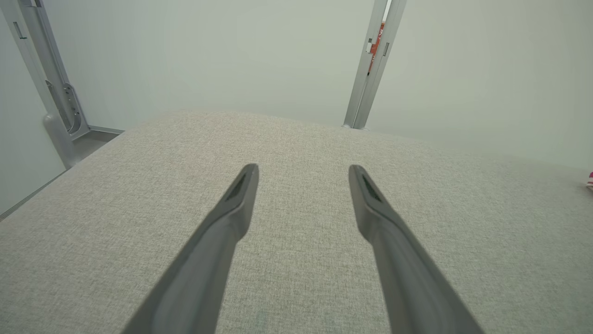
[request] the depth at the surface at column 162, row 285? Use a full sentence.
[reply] The z-distance from the camera to the surface at column 162, row 285 is 0.06m.
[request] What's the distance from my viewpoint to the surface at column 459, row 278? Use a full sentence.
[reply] The distance between the camera and the surface at column 459, row 278 comes out to 0.20m.
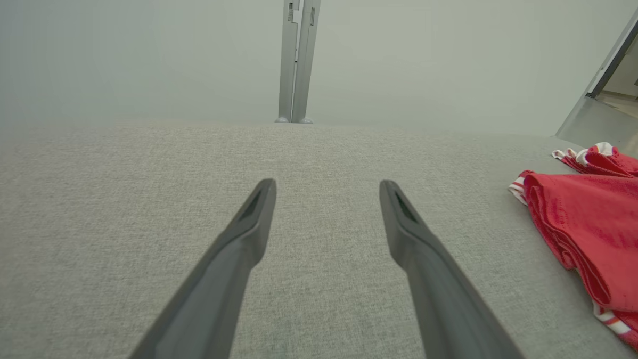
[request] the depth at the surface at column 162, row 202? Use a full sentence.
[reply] The z-distance from the camera to the surface at column 162, row 202 is 0.21m.
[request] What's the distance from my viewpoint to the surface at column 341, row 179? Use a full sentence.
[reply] The distance between the camera and the surface at column 341, row 179 comes out to 0.27m.
